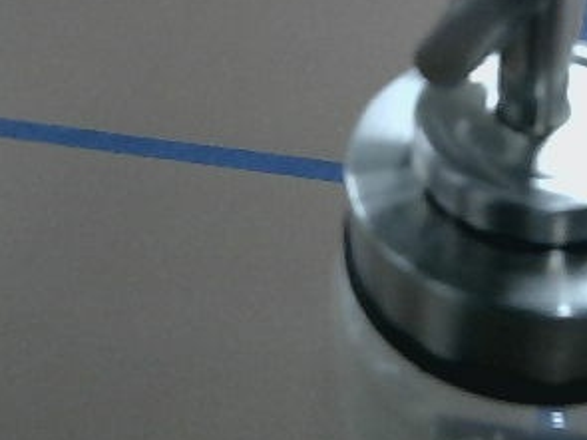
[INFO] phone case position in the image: Not found.
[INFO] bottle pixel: x=540, y=301
